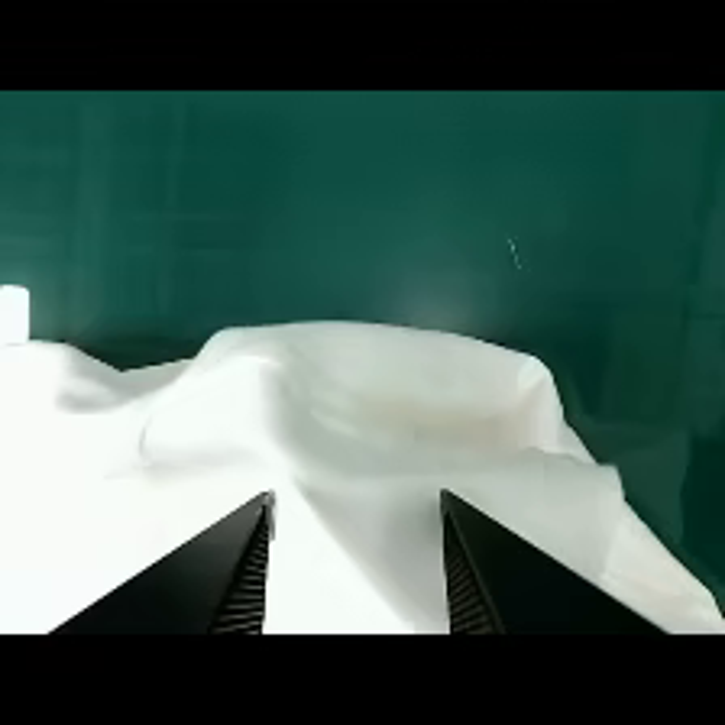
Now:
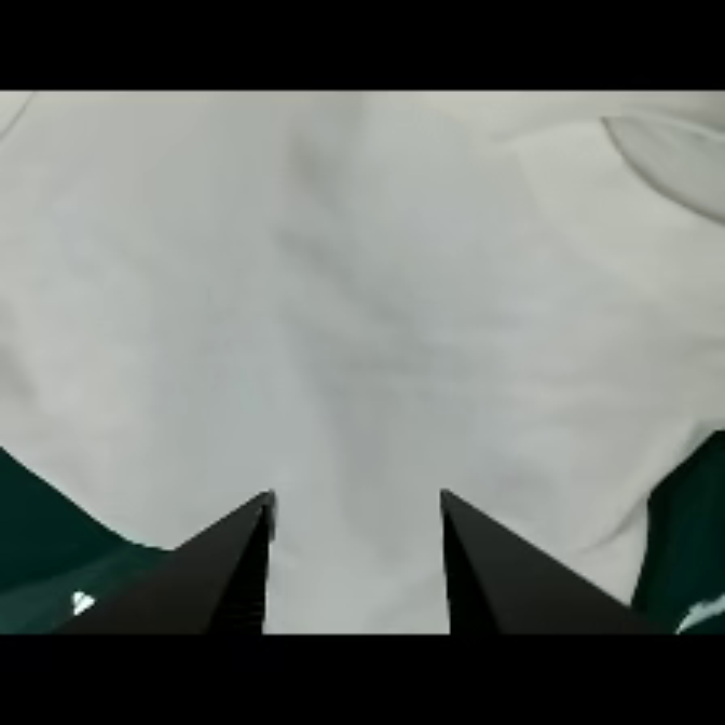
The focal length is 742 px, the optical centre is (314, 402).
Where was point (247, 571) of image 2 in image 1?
on the gripper
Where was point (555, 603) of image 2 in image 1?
on the gripper
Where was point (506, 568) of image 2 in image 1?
on the gripper
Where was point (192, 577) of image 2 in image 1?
on the gripper
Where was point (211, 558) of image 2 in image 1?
on the gripper
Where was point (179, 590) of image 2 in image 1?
on the gripper
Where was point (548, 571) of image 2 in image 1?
on the gripper
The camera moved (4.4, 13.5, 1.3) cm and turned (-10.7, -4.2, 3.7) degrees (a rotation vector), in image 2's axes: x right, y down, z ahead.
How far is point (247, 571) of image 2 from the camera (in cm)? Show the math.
In image 1: it moves with the camera, so can't triangulate
Depth ≈ 13.9 cm
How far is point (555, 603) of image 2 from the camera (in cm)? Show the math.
In image 1: it moves with the camera, so can't triangulate
Depth ≈ 11.6 cm
